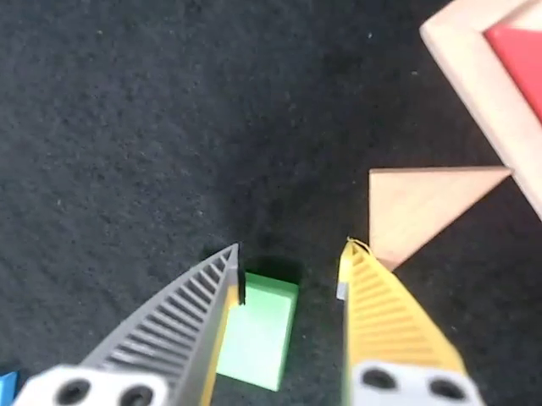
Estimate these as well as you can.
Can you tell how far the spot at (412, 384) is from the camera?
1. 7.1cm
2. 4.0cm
1.
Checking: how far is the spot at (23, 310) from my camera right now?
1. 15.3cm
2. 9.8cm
1.
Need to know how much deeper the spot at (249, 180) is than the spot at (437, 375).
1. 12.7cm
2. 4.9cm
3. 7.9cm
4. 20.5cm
2.
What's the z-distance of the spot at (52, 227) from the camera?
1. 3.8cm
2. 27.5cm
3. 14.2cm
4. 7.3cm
3.
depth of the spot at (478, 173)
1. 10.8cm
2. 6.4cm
1.
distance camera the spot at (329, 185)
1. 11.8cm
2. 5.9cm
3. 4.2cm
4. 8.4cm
1.
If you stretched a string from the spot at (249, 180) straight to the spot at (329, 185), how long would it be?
2.5cm
